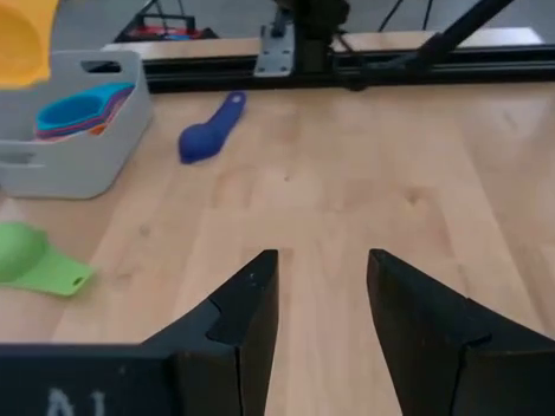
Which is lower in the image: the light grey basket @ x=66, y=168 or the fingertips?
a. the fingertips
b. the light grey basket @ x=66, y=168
a
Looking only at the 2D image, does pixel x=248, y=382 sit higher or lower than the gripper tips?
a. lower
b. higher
a
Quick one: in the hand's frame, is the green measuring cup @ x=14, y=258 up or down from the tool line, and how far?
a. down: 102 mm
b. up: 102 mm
a
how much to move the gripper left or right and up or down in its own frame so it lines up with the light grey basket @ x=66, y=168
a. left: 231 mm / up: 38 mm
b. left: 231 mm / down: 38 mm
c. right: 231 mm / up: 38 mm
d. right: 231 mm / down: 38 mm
b
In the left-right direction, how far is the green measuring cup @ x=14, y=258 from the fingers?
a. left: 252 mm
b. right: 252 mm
a
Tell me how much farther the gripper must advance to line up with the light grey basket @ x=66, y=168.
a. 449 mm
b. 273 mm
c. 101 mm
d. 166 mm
b
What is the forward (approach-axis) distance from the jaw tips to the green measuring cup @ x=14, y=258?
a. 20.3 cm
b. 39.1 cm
a
